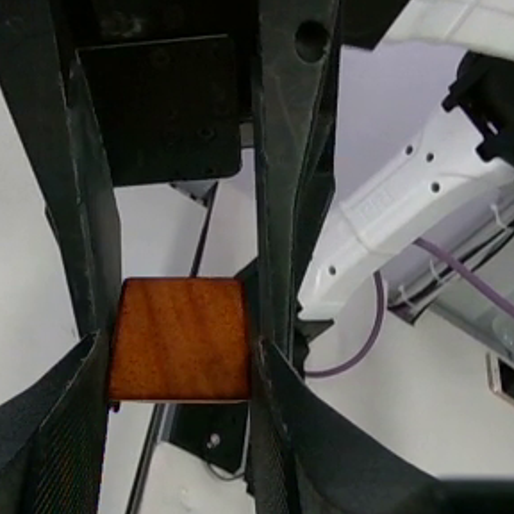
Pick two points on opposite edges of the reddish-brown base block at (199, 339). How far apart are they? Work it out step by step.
True size ~ 2.8 cm
Edge pixels: (115, 339), (247, 339)
Apparent size = 247 - 115 = 132 px
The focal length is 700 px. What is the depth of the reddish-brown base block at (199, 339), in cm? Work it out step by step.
Depth = focal length * true size / apparent size = 700 * 2.8 / 132 = 14.8 cm
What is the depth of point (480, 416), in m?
0.90
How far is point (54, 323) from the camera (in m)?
0.62
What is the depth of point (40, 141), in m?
0.15
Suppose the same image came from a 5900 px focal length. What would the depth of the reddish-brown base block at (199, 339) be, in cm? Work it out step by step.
Depth = focal length * true size / apparent size = 5900 * 2.8 / 132 = 125.2 cm
